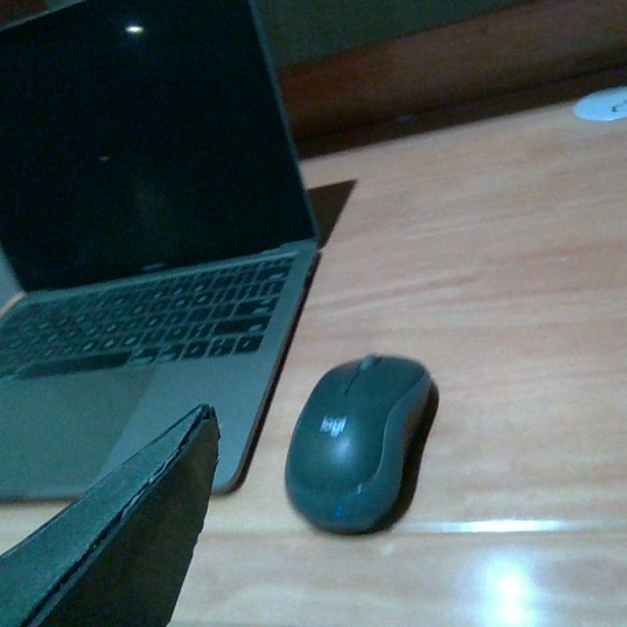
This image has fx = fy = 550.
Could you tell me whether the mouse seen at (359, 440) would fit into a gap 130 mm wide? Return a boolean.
True
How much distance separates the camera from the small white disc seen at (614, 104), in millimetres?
I'd estimate 475 mm.
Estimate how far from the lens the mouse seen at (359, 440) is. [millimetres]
225 mm from the camera.
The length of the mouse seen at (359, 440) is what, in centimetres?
It's about 8.4 cm long.
